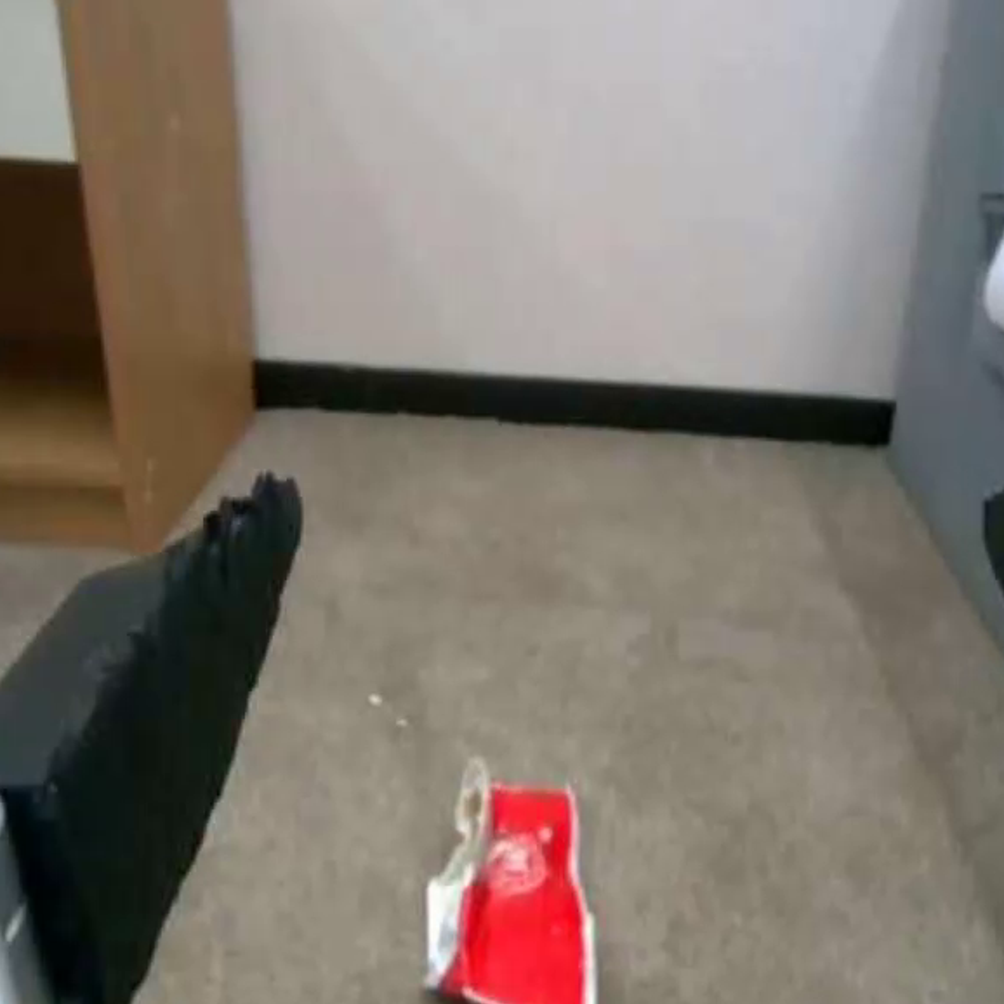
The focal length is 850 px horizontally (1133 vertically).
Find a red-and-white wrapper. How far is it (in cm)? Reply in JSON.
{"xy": [511, 930], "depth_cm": 47.0}
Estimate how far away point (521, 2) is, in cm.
94.8
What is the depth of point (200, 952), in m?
0.485
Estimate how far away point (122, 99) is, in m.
0.742
